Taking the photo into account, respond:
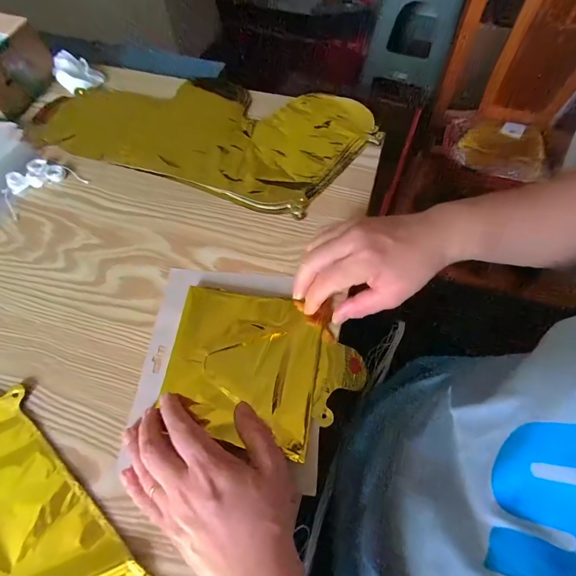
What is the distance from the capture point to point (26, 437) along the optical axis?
0.284 metres

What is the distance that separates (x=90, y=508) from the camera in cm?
26.1

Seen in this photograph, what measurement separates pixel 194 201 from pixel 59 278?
16.8 centimetres

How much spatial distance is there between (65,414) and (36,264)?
0.174m

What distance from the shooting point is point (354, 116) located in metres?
0.463

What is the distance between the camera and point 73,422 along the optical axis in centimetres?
29.3

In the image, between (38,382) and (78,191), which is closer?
(38,382)

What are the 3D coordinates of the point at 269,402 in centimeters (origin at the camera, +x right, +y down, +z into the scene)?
(-1.6, 10.0, 29.0)

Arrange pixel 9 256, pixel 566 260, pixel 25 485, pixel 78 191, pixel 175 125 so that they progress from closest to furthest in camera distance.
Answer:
pixel 25 485, pixel 566 260, pixel 9 256, pixel 78 191, pixel 175 125

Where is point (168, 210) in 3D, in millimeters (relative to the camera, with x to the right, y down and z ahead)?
(-141, -92, 395)

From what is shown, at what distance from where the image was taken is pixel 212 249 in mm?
369

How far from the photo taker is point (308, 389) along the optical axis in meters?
0.298

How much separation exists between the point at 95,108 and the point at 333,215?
374 millimetres

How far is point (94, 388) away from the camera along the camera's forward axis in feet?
1.006

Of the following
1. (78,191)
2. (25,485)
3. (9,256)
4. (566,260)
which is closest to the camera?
(25,485)

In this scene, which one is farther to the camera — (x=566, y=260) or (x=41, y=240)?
(x=41, y=240)

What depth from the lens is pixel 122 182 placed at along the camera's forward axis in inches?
16.36

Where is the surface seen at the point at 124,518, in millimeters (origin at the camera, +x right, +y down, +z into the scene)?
(-128, 180, 260)

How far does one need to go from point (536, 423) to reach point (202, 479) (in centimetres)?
20.6

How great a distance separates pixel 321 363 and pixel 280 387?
0.044m

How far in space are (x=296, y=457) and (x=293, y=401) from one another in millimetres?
44

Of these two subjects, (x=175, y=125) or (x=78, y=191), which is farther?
(x=175, y=125)

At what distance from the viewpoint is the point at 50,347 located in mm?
324
